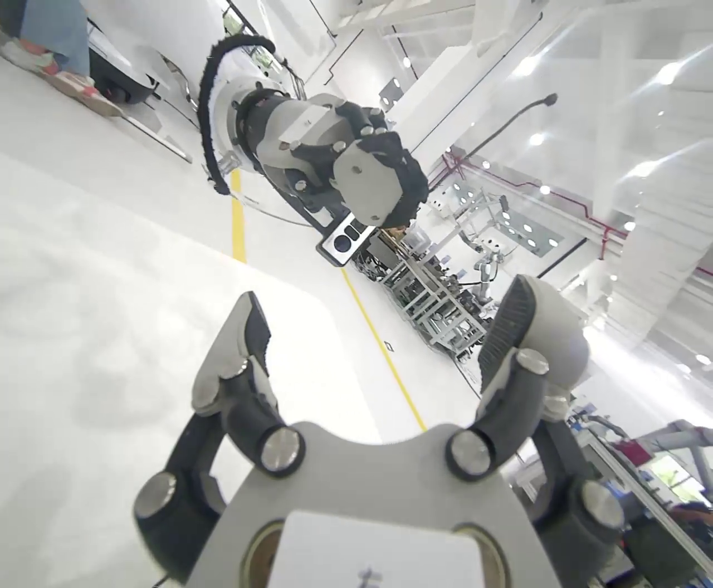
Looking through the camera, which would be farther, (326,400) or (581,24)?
(581,24)

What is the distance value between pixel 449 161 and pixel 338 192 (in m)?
7.788

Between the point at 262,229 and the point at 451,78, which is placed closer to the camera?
the point at 262,229

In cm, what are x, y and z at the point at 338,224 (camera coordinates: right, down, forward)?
(-4.0, -5.2, 25.5)

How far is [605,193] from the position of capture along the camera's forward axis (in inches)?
193.43

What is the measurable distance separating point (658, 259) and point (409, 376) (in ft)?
17.492

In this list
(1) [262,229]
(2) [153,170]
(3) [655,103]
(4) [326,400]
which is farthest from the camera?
(3) [655,103]

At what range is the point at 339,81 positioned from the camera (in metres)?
6.335

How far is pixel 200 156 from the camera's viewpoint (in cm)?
245.4

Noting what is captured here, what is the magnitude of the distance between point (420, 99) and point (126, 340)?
588.0 cm

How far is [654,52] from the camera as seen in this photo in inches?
130.41

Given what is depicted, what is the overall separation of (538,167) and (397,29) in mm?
4767

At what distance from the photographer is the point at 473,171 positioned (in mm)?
6688

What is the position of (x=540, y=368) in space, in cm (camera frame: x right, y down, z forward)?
(4.3, 2.4, 6.5)

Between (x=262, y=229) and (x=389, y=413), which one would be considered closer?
(x=389, y=413)

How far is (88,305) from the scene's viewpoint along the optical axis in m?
0.234

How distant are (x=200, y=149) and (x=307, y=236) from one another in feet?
4.562

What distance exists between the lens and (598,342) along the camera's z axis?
19.590 ft

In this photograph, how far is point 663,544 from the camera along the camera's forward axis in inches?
69.67

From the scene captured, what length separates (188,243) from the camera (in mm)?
406

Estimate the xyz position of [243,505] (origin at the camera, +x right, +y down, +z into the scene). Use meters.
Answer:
(-0.026, 0.044, 0.048)

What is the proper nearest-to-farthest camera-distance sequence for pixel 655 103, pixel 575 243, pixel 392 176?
pixel 392 176, pixel 655 103, pixel 575 243

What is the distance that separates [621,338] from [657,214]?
3150mm
